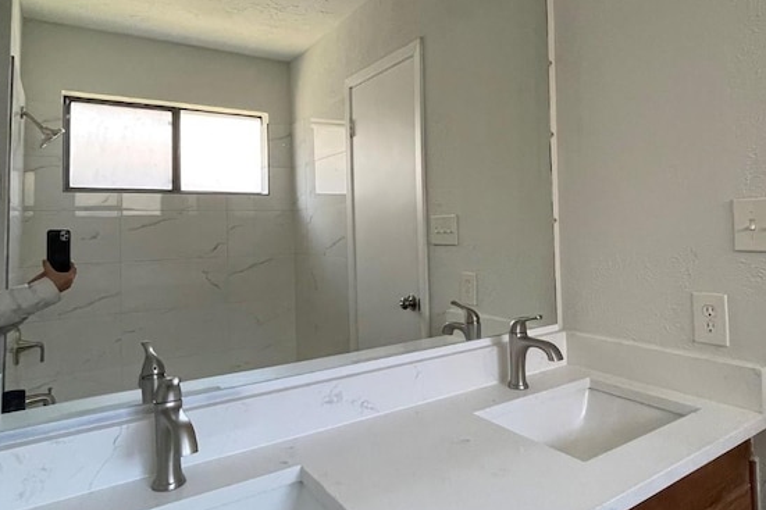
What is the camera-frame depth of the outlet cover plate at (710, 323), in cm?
120.0
